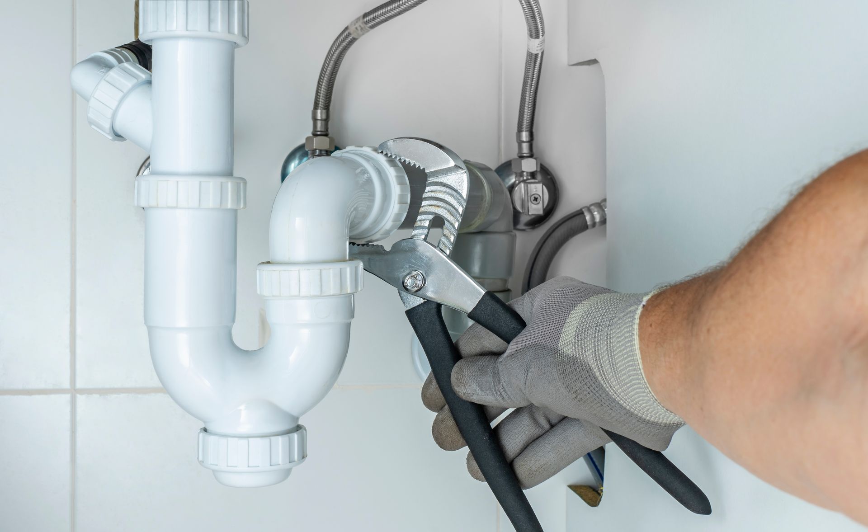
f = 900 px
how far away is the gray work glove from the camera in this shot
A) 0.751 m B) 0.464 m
B
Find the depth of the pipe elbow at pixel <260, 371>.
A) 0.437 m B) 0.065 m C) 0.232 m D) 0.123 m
A
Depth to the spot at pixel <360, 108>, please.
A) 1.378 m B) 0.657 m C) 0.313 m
B
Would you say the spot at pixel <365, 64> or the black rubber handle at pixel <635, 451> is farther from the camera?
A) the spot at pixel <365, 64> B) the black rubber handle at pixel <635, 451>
A
